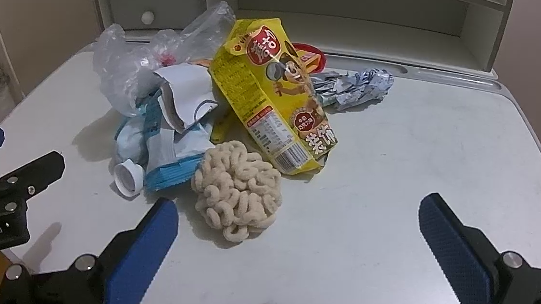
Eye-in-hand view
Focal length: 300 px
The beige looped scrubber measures 0.069 meters across.
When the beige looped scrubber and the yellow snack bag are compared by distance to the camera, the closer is the beige looped scrubber.
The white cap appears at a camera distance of 0.226 meters.
